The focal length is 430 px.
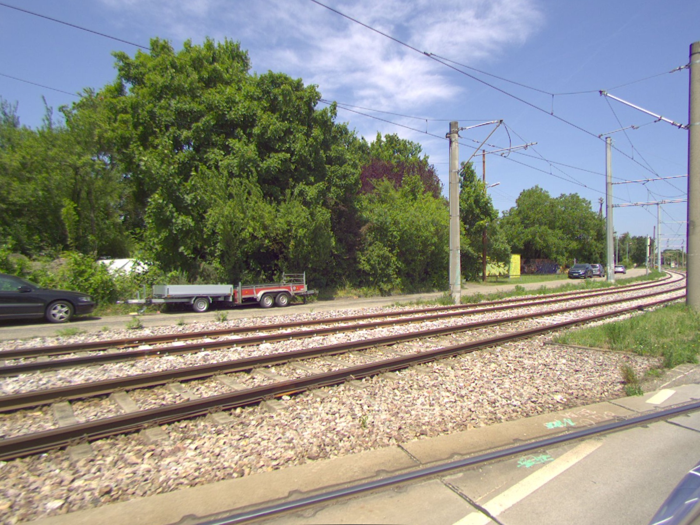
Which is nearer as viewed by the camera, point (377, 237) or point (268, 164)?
point (268, 164)

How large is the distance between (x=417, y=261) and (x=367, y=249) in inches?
165

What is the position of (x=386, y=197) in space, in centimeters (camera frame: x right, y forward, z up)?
(225, 2627, 379)

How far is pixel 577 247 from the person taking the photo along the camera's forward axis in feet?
212

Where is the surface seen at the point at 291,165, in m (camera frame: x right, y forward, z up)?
(-2.65, 19.68, 4.23)

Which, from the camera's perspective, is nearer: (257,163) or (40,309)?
(40,309)

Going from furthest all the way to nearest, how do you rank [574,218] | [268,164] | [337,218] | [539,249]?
[539,249] → [574,218] → [337,218] → [268,164]

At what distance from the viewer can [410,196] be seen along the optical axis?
1010 inches

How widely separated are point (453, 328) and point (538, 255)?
68172mm

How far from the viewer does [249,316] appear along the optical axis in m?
13.8

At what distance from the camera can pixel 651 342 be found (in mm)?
7232

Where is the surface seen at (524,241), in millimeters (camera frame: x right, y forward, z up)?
(26451, 65274, 3055)

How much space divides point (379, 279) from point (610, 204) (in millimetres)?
21072

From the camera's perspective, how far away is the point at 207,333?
9.86 m

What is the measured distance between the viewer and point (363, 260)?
24.9 meters

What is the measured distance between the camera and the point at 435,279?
2731cm

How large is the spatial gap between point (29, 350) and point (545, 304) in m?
16.4

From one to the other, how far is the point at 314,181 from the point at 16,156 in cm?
1160

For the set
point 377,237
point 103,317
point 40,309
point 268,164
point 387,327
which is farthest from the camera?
point 377,237

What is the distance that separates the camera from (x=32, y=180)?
1699 centimetres

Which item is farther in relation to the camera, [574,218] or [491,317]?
[574,218]

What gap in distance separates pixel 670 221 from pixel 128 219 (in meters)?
70.2

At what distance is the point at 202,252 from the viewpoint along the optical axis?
18.2m
